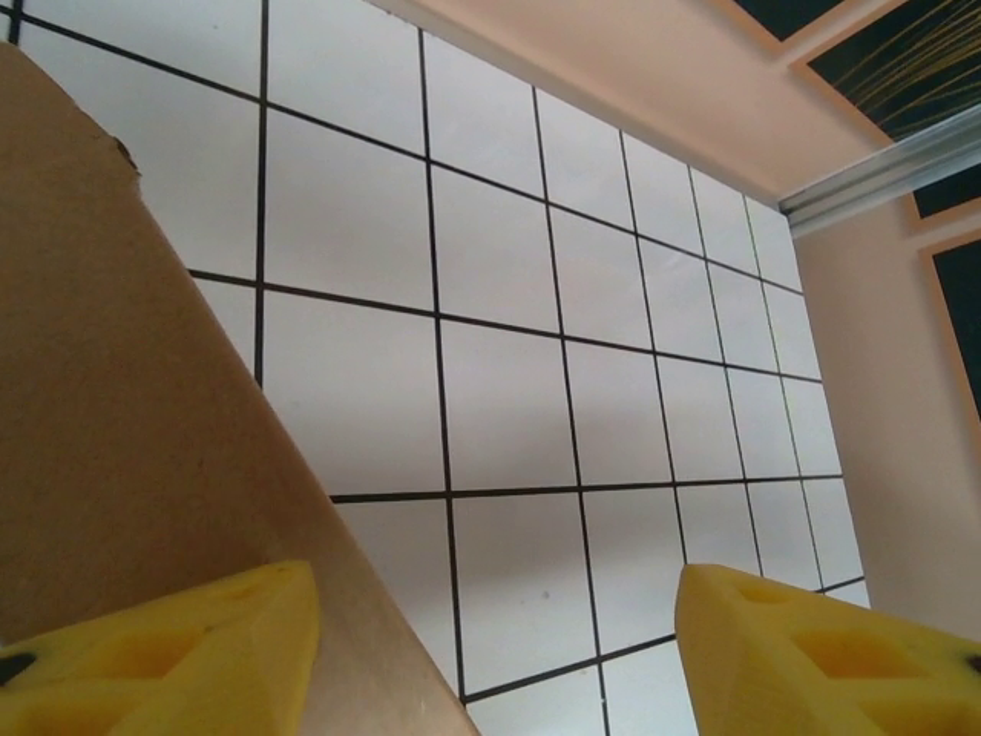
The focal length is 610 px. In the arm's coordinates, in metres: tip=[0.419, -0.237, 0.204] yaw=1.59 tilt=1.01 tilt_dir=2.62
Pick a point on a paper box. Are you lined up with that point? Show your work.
Paper box: at (140, 431)
Going straight down, the gripper lands at: (178, 592)
Offset right in the picture ~ -0.048 m
Offset up in the picture ~ 0.024 m
Picture right, in the arm's axes = (cos(yaw), sin(yaw)) = (cos(1.59), sin(1.59)) = (-0.019, 1.000)
Picture up, in the arm's axes = (-sin(yaw), cos(yaw)) = (-1.000, -0.019)
Move = offset right * picture right + offset up * picture up = -0.048 * (-0.019, 1.000) + 0.024 * (-1.000, -0.019) = (-0.023, -0.048) m
New position = tip + move = (0.419, -0.237) + (-0.023, -0.048) = (0.396, -0.285) m
Distance to move = sqrt((-0.023)**2 + (-0.048)**2) = 0.053 m
Lined up (within 0.02 m)? 0.053 >= 0.02, so no
